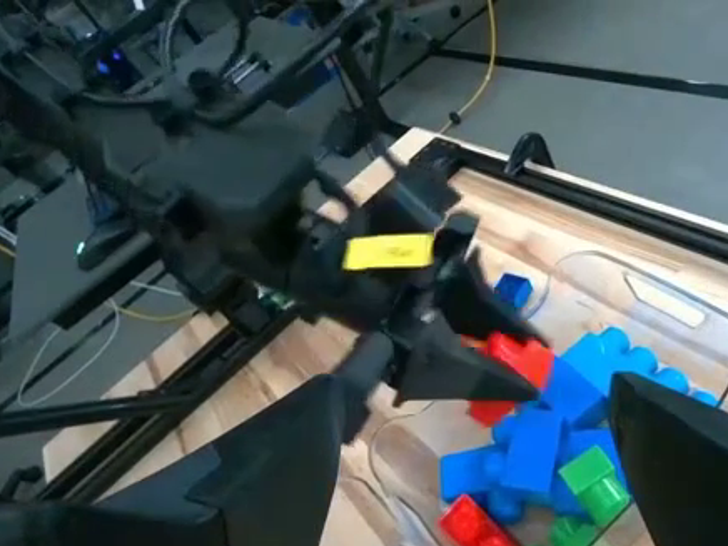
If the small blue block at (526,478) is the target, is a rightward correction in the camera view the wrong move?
no

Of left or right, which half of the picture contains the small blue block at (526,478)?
right

